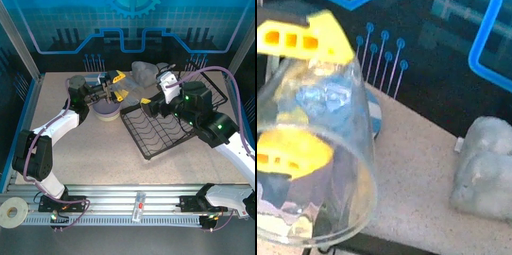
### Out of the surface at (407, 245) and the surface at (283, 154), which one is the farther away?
The surface at (407, 245)

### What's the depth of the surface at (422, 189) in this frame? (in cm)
61.8 cm

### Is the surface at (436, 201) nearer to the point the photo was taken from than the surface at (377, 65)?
Yep

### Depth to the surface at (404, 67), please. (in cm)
71.7 cm

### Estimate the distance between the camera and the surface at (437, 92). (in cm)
69.8 cm

